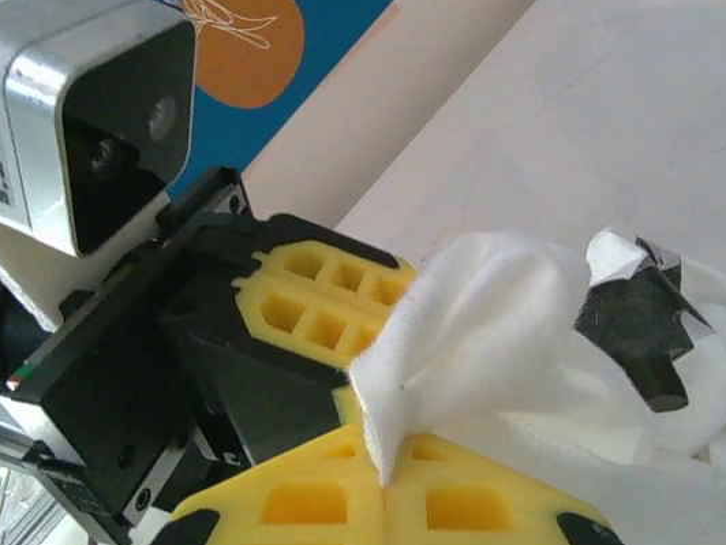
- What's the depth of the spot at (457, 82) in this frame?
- 78.7cm.
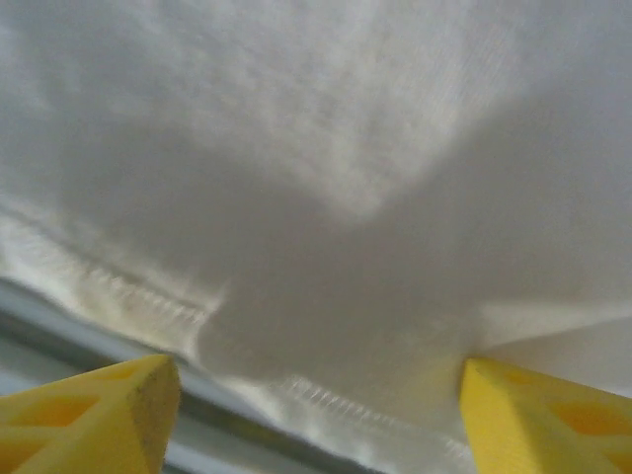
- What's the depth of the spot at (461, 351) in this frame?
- 9.1cm.
